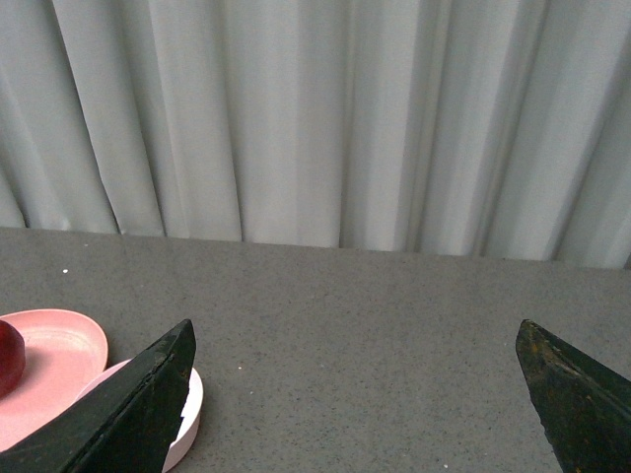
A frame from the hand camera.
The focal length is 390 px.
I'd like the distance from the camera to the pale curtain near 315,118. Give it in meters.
Around 0.578 meters.
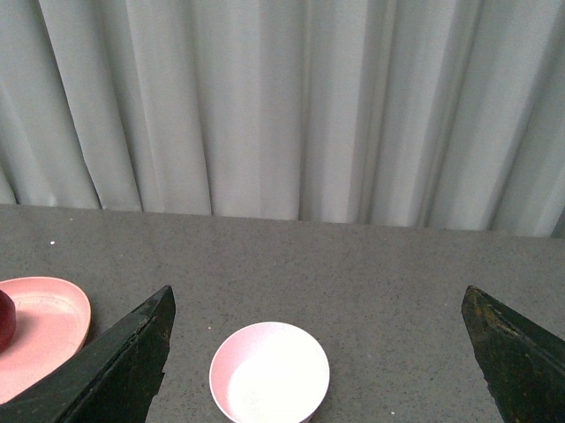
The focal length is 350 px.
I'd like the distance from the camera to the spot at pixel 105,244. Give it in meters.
Around 0.620 meters.
